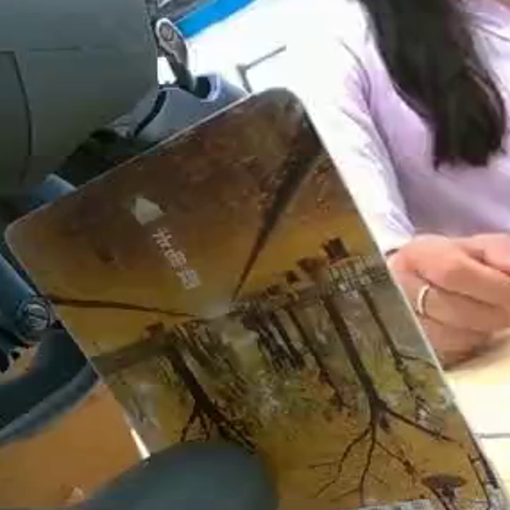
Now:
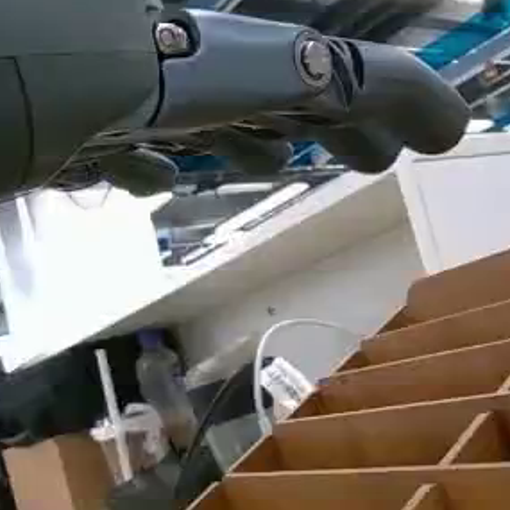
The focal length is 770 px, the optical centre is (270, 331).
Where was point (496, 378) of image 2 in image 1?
out of view
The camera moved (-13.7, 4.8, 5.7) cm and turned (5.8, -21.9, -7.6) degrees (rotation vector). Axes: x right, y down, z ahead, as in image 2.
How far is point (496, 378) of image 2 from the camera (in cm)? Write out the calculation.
In image 1: out of view, so can't triangulate
Estimated depth ≈ 20.7 cm
